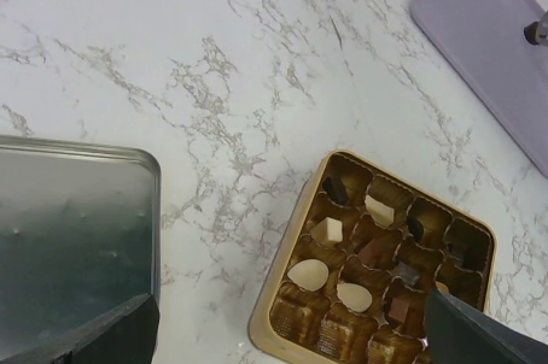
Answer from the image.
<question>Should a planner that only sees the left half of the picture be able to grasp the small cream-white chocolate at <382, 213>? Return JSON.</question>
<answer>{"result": "no"}</answer>
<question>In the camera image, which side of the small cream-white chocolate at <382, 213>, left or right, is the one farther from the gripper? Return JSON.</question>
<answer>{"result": "right"}</answer>
